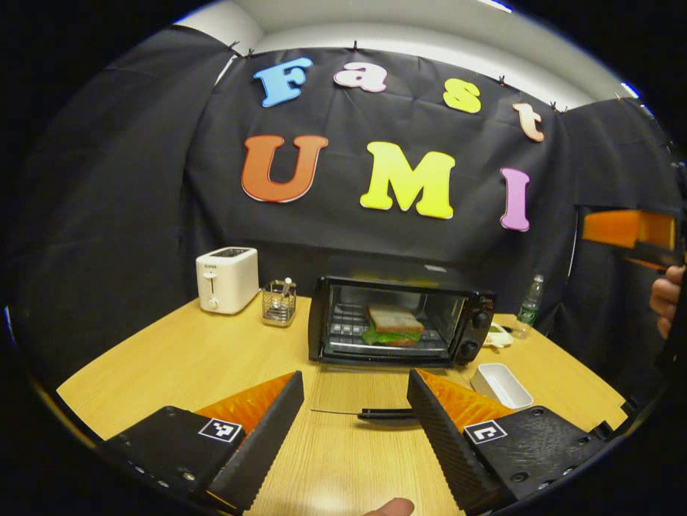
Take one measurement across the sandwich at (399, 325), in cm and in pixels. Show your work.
True size ≈ 10.3 cm
Opposite edges: (370, 324), (423, 327)
Apparent size = √((423 - 370)² + (327 - 324)²) = 53 px
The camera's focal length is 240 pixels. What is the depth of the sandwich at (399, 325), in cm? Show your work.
Depth = focal length · true size / apparent size = 240 · 10.3 / 53 = 46.6 cm
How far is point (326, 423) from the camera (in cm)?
27.5
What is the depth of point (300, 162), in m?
0.742
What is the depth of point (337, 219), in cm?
78.6
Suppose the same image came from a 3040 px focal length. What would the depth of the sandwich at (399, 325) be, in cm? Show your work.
Depth = focal length · true size / apparent size = 3040 · 10.3 / 53 = 590.8 cm
